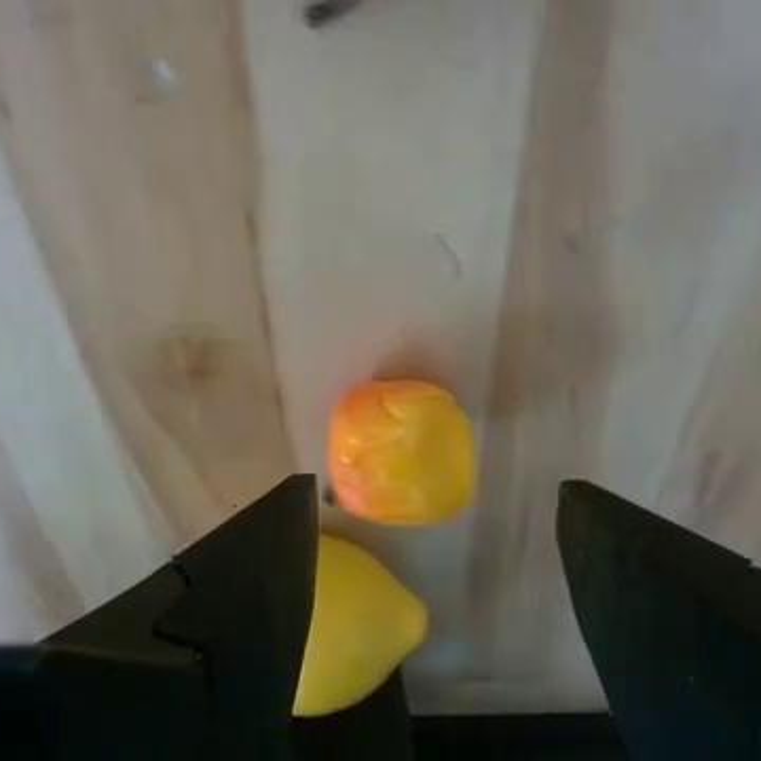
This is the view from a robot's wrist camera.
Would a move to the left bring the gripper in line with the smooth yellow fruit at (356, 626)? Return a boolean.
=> true
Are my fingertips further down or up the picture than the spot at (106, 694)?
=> up
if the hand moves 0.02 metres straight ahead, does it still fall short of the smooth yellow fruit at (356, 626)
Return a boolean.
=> true
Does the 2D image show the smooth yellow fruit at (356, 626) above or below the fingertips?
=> below
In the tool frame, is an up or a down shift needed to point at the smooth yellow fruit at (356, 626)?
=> down
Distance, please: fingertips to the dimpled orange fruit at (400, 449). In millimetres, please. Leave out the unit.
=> 23
